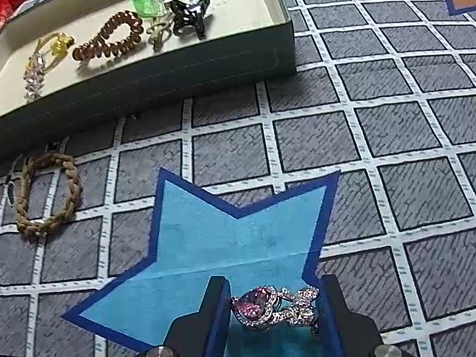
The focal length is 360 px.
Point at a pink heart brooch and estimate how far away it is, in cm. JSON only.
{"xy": [275, 306], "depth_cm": 12.0}
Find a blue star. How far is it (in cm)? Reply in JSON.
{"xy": [211, 232], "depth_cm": 15.3}
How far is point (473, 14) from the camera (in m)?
0.225
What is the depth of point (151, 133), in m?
0.190
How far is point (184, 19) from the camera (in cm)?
23.2
